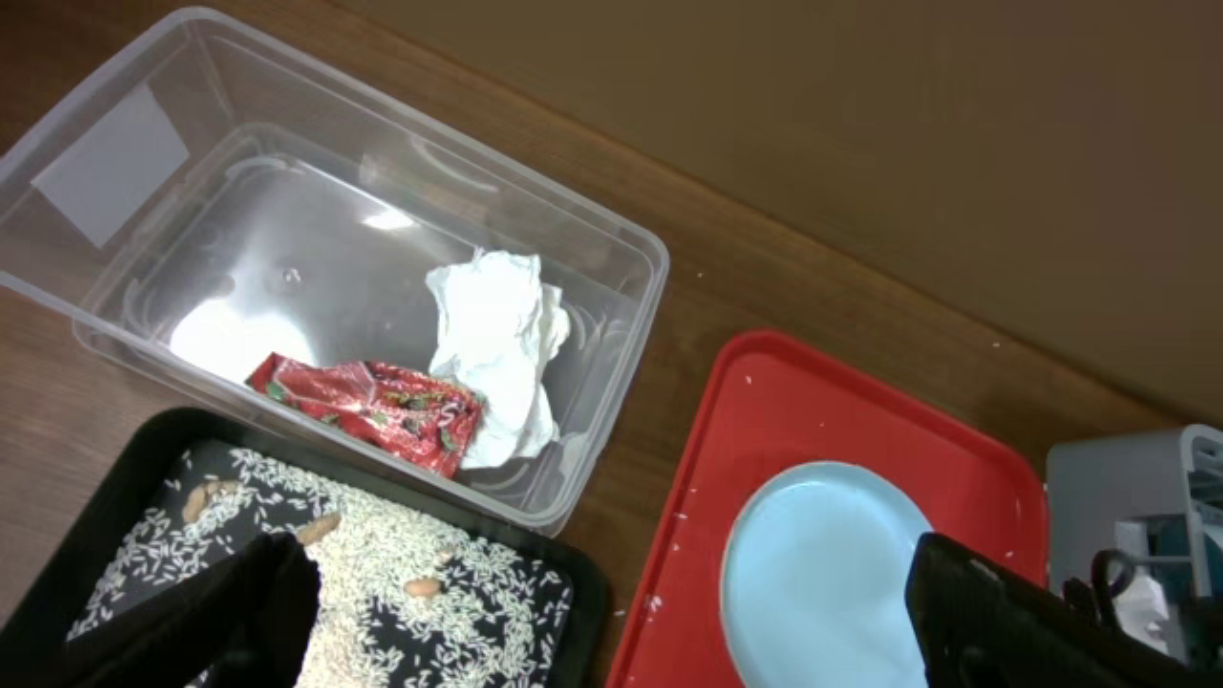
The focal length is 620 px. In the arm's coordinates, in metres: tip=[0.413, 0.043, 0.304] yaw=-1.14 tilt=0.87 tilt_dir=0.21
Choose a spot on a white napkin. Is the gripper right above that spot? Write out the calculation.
White napkin: at (497, 335)
Going straight down, the gripper lands at: (478, 586)
Gap right in the picture ≈ -0.004 m
Gap up in the picture ≈ 0.147 m
Picture right, in the arm's axes = (cos(yaw), sin(yaw)) = (cos(-1.14), sin(-1.14)) = (0.418, -0.909)
Picture up, in the arm's axes = (-sin(yaw), cos(yaw)) = (0.909, 0.418)
Move = gap right × picture right + gap up × picture up = -0.004 × (0.418, -0.909) + 0.147 × (0.909, 0.418) = (0.132, 0.065) m
Target = tip + move = (0.413, 0.043) + (0.132, 0.065) = (0.545, 0.108) m
Length of the move = √(0.132² + 0.065²) = 0.147 m
Lined up (within 0.02 m)? 0.147 ≥ 0.02, so no
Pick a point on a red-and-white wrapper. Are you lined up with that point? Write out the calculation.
Red-and-white wrapper: at (373, 406)
Going straight down, the gripper lands at: (478, 586)
Gap right in the picture ≈ -0.073 m
Gap up in the picture ≈ 0.102 m
Picture right, in the arm's axes = (cos(yaw), sin(yaw)) = (cos(-1.14), sin(-1.14)) = (0.418, -0.909)
Picture up, in the arm's axes = (-sin(yaw), cos(yaw)) = (0.909, 0.418)
Move = gap right × picture right + gap up × picture up = -0.073 × (0.418, -0.909) + 0.102 × (0.909, 0.418) = (0.062, 0.109) m
Target = tip + move = (0.413, 0.043) + (0.062, 0.109) = (0.475, 0.152) m
Length of the move = √(0.062² + 0.109²) = 0.125 m
Lined up (within 0.02 m)? 0.125 ≥ 0.02, so no
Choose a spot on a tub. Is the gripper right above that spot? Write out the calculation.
Tub: at (631, 258)
Going straight down, the gripper lands at: (478, 586)
Gap right in the picture ≈ 0.074 m
Gap up in the picture ≈ 0.197 m
Picture right, in the arm's axes = (cos(yaw), sin(yaw)) = (cos(-1.14), sin(-1.14)) = (0.418, -0.909)
Picture up, in the arm's axes = (-sin(yaw), cos(yaw)) = (0.909, 0.418)
Move = gap right × picture right + gap up × picture up = 0.074 × (0.418, -0.909) + 0.197 × (0.909, 0.418) = (0.210, 0.015) m
Target = tip + move = (0.413, 0.043) + (0.210, 0.015) = (0.623, 0.058) m
Length of the move = √(0.210² + 0.015²) = 0.211 m
Lined up (within 0.02 m)? 0.211 ≥ 0.02, so no
